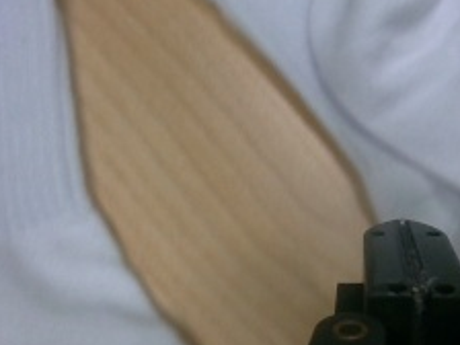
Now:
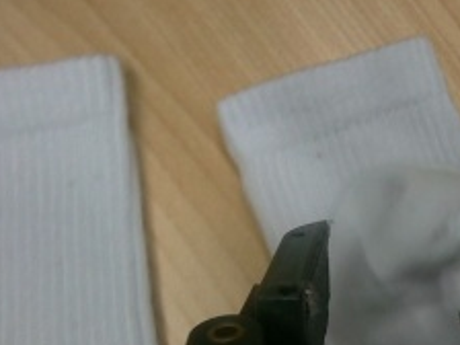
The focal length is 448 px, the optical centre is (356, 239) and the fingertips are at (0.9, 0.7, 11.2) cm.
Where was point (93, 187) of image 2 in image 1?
[19, 50]
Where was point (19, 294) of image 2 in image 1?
out of view
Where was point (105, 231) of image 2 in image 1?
[32, 88]
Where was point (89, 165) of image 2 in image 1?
[15, 30]
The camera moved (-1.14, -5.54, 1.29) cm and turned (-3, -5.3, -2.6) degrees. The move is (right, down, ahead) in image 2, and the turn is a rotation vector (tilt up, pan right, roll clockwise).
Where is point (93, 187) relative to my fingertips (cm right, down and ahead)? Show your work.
In image 1: (19, 50)
Lens distortion: small
With the camera's turn undone = (19, 50) rotated by (3, 5.3, 2.6) degrees = (82, 21)
Disparity in y = 21 - 187 = -166 px
Pixels from centre = 21 - 239 = -218 px
Depth = (focal length · move down - pixels from centre · move ahead) / disparity = (448 · (-5.54) - (-218) · 1.29) / (-166) = (-2481.92 - (-281.22)) / (-166) = -2200.7 / (-166) = 13.3 cm
Right of the camera = (x - centre x) · depth / focal length = (93 - 356) · 13.3 / 448 = -7.8 cm
Down from the camera = (y - centre y) · depth / focal length = (187 - 239) · 13.3 / 448 = -1.5 cm
Offset = (right, down, depth) - fingertips = (-7.8, -1.5, 13.3) - (0.9, 0.7, 11.2) = (-8.7, -2.2, 2.1) cm
If I closed now, would that point be between the fingertips? no
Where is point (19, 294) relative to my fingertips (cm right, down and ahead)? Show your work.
In image 1: out of view, so can't triangulate
Depth by eye ≈ 12.4 cm
Right of the camera = (x - centre x) · depth / focal length = (19 - 356) · 12.4 / 448 = -9.3 cm
Down from the camera = (y - centre y) · depth / focal length = (294 - 239) · 12.4 / 448 = 1.5 cm
Offset = (right, down, depth) - fingertips = (-9.3, 1.5, 12.4) - (0.9, 0.7, 11.2) = (-10.2, 0.8, 1.2) cm
If I closed now, would that point be between the fingertips? no
